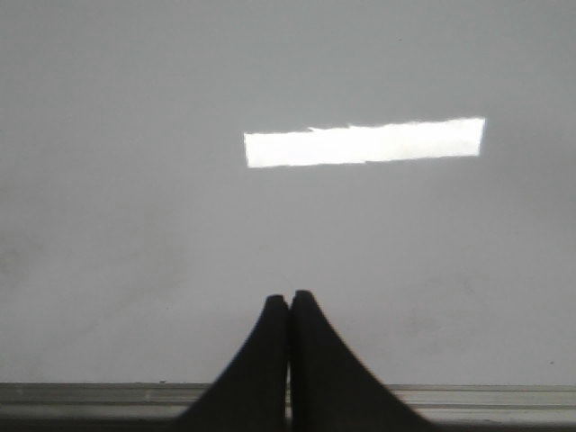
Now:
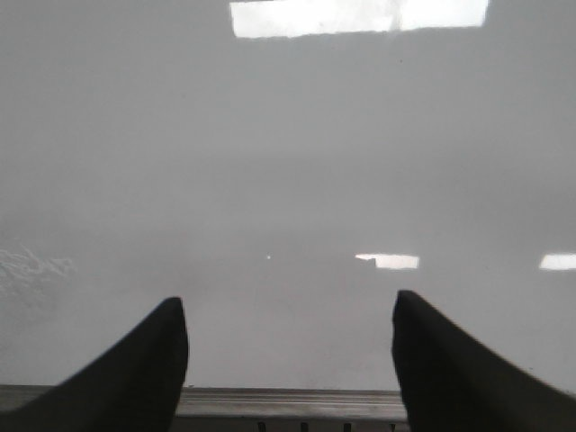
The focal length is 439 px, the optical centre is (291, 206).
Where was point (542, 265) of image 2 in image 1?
out of view
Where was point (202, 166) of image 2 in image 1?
[200, 135]
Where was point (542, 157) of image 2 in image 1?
[559, 118]
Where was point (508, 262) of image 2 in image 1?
[541, 225]
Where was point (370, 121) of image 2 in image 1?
[374, 90]
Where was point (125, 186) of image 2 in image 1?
[118, 155]
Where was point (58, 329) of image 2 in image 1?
[17, 309]
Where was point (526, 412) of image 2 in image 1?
on the gripper
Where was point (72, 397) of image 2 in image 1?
on the gripper
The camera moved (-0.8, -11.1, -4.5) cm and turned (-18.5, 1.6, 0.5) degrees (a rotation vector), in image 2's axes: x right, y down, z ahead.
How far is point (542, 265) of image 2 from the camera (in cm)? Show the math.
Match in image 1: out of view, so can't triangulate
Depth ≈ 29.6 cm
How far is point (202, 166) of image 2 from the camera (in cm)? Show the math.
Match in image 1: (200, 135)
Lens distortion: small
Without the rotation = (200, 135) rotated by (18.5, -1.6, -0.5) degrees = (174, -24)
Disparity in y = -24 - 166 = -190 px
Pixels from centre = -24 - 206 = -230 px
Depth = (focal length × move down - pixels from centre × move ahead) / disparity = (439 × (-11.1) - (-230) × (-4.5)) / (-190) = (-4872.9 - 1035) / (-190) = -5907.9 / (-190) = 31.1 cm
